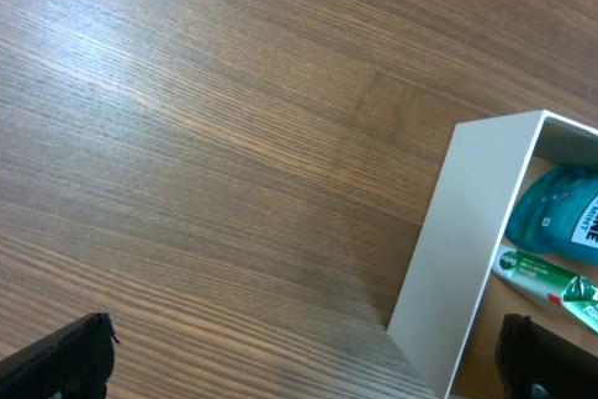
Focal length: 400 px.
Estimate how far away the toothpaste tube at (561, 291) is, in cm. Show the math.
Physical span ≈ 2.3 cm
Endpoints: (554, 304), (572, 273)
Span in pixels = √((572 − 554)² + (304 − 273)²) = 36 px
Distance from the camera = focal length × physical span ÷ span in pixels = 400 × 2.3 ÷ 36 = 25.6 cm
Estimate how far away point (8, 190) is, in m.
0.289
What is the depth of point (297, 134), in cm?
31.5
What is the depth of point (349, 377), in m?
0.335
